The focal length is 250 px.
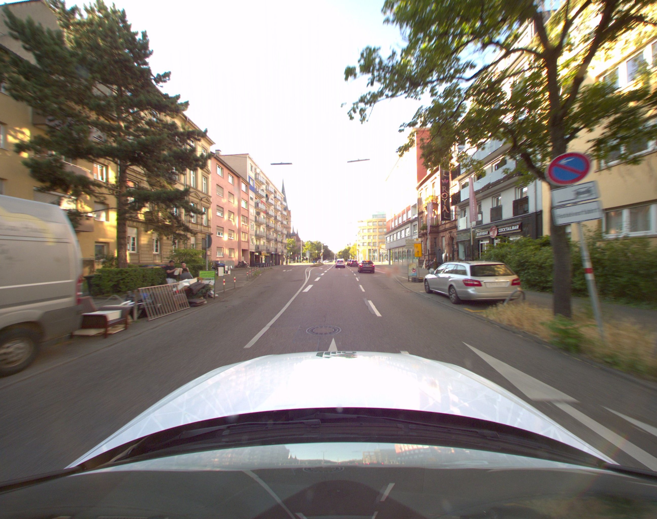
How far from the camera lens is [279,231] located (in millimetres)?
66388

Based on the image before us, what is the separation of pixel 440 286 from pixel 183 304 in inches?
381

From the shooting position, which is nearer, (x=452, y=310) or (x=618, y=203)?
(x=452, y=310)

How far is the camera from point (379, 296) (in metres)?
10.3

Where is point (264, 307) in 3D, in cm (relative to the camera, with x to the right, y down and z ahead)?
(-234, 166, 835)

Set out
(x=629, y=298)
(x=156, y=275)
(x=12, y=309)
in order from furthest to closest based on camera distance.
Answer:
(x=156, y=275) > (x=629, y=298) > (x=12, y=309)

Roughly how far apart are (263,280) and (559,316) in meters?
18.5

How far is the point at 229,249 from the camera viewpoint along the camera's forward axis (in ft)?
124

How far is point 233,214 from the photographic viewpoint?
3958 centimetres

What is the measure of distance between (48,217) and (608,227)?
59.8 feet

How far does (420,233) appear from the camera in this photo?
34700mm

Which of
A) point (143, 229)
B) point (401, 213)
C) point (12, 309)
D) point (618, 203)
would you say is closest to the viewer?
point (12, 309)

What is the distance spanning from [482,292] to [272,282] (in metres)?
14.1

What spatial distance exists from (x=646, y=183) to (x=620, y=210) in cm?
130

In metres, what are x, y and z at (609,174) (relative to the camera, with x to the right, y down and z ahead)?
(11.50, -3.41, 10.23)

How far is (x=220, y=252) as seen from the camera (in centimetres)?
3514

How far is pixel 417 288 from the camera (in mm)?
13563

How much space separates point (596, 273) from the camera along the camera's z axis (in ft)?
26.7

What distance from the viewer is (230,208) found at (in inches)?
1504

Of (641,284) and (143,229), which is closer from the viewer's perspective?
(641,284)

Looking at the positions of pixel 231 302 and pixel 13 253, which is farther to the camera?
pixel 231 302

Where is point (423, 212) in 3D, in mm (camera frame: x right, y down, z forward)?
(14005, -6886, 38010)

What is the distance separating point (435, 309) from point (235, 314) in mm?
6230
